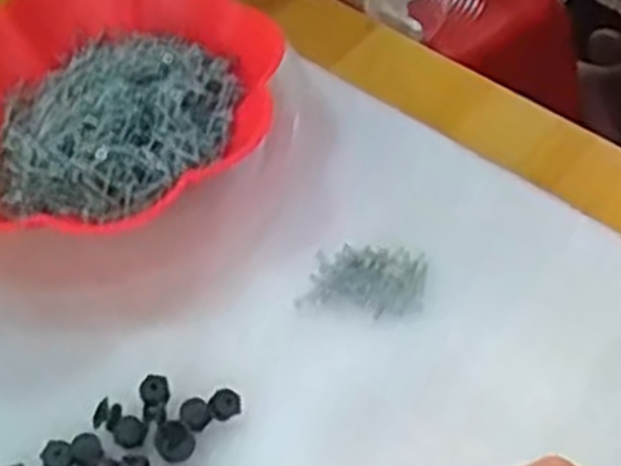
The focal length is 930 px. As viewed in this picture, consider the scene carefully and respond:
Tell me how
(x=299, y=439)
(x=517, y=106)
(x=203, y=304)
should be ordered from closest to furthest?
(x=299, y=439)
(x=203, y=304)
(x=517, y=106)

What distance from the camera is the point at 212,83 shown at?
1.776ft

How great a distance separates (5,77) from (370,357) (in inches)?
11.36

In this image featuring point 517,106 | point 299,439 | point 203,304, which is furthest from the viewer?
point 517,106

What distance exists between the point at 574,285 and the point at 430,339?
0.080 m

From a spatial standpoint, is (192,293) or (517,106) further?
(517,106)

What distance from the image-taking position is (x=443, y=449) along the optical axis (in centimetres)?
43.0

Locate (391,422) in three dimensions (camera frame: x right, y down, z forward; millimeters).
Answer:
(39, 90, 441)

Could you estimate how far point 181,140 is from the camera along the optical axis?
516mm

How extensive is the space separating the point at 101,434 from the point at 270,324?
3.81 inches

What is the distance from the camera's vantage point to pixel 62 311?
493 mm

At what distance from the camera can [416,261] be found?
486mm

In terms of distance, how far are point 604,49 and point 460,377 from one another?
0.794m

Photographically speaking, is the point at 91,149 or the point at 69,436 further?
the point at 91,149

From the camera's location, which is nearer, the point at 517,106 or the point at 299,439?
the point at 299,439

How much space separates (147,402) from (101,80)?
0.625ft

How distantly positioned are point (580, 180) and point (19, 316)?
0.326m

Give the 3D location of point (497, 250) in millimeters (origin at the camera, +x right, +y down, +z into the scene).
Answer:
(99, 9, 485)

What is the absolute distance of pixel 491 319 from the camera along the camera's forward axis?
18.32 inches

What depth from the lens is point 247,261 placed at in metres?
0.504

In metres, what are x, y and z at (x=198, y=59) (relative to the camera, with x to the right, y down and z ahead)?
(-0.064, -0.100, 0.545)

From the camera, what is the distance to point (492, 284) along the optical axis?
1.563 ft

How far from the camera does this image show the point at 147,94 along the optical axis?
1.719 ft
